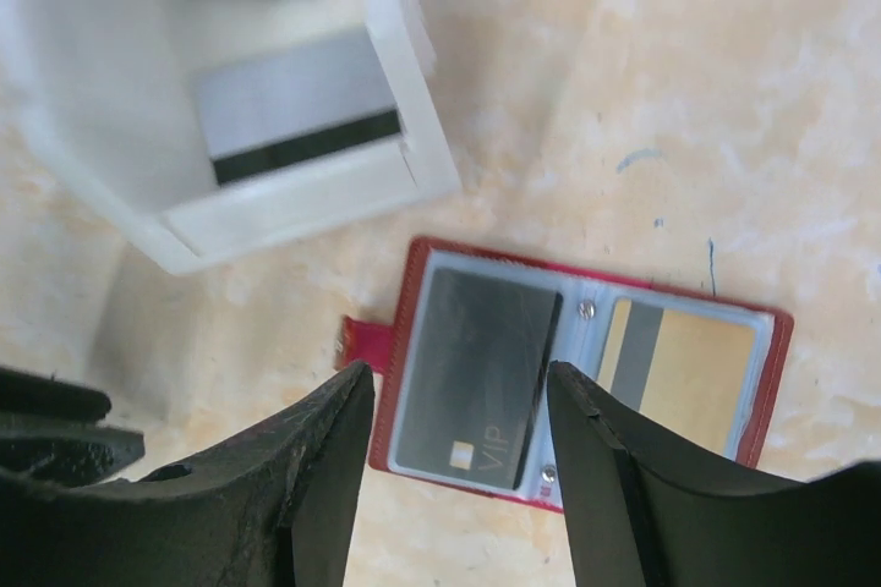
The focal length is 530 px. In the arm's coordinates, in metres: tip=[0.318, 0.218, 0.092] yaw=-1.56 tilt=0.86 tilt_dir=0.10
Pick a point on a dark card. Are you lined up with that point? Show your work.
Dark card: at (481, 351)
Going straight down, the gripper lands at: (481, 344)
Error right in the image ≈ 0.000 m
Error up in the image ≈ -0.003 m
Image right, in the arm's axes = (cos(yaw), sin(yaw)) = (cos(-1.56), sin(-1.56)) = (0.011, -1.000)
Image up, in the arm's axes = (-sin(yaw), cos(yaw)) = (1.000, 0.011)
Move = error right * image right + error up * image up = 0.000 * (0.011, -1.000) + (-0.003) * (1.000, 0.011) = (-0.003, 0.000) m
Goal = tip + move = (0.318, 0.218) + (-0.003, 0.000) = (0.315, 0.218) m
Length of the move = sqrt((-0.003)^2 + 0.000^2) = 0.003 m
Lined up (within 0.02 m)? 0.003 < 0.02, so yes
